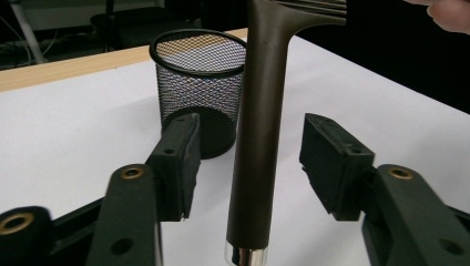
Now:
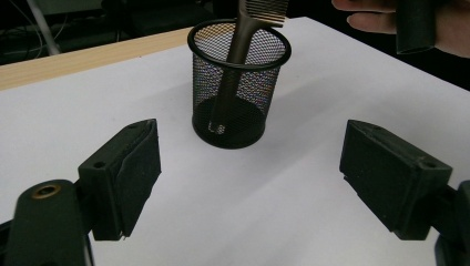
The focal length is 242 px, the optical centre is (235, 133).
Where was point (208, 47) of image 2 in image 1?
[177, 56]
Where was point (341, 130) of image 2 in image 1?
hidden
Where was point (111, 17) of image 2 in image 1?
[99, 32]
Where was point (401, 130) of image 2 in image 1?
[377, 140]
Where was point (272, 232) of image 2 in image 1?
hidden
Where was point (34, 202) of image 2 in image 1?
on the gripper
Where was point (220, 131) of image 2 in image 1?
hidden
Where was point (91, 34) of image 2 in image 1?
[81, 50]
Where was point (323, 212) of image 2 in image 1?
[292, 224]
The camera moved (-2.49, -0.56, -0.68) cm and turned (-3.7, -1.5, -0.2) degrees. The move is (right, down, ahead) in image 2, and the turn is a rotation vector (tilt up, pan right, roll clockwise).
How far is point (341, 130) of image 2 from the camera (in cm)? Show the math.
Same point in image 1: hidden, so can't triangulate
Estimated depth ≈ 29.1 cm
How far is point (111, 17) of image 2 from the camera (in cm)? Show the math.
Same point in image 1: (99, 32)
Lens distortion: small
With the camera's turn undone = (99, 32) rotated by (3.7, 1.5, 0.2) degrees = (104, 14)
Parallax in x = 104 - 111 = -7 px, too small to triangulate
Estimated depth ≈ 101.9 cm
